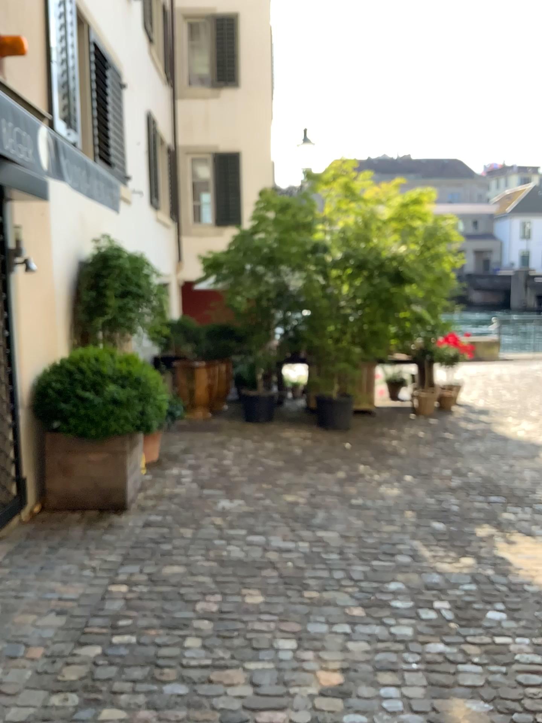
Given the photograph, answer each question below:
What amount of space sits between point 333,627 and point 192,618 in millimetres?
643

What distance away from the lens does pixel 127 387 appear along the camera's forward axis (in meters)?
4.32

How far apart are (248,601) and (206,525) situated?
3.58ft

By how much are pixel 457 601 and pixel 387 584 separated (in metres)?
0.36

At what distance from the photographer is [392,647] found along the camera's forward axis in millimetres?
2611

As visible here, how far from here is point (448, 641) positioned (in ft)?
8.77

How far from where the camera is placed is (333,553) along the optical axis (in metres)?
3.61

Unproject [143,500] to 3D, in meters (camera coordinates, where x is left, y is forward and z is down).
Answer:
(0.95, 4.53, 1.04)

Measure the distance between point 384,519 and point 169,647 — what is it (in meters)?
2.06

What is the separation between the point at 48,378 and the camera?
423 centimetres

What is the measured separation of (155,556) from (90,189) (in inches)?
80.5

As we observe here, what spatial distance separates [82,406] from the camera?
419 centimetres

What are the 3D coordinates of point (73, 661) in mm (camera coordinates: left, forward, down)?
(792, 2430, 1200)

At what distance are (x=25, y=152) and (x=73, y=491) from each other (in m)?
2.70

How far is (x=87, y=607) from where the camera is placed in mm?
2861

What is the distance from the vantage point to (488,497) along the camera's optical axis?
4805 mm

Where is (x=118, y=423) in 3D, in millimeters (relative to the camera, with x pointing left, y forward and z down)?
(1066, 4234, 446)

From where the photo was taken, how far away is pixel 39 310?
14.1 feet
